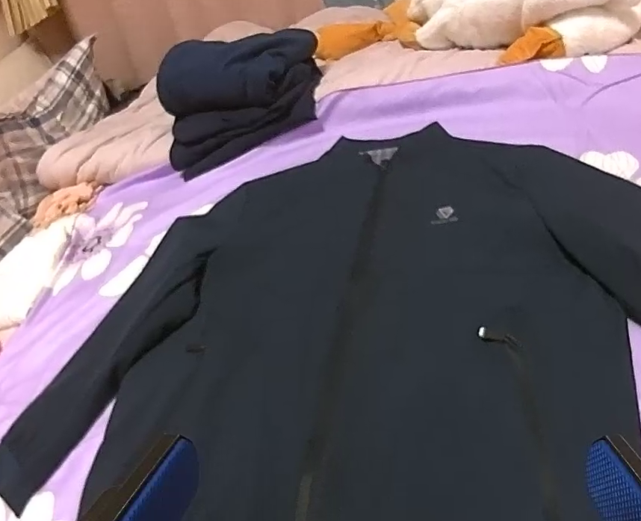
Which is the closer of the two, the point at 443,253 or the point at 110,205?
the point at 443,253

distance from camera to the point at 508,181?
53.8 centimetres

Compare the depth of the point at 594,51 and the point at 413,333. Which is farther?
the point at 594,51

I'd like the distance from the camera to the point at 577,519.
23.6 centimetres

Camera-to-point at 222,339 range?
49.9 centimetres

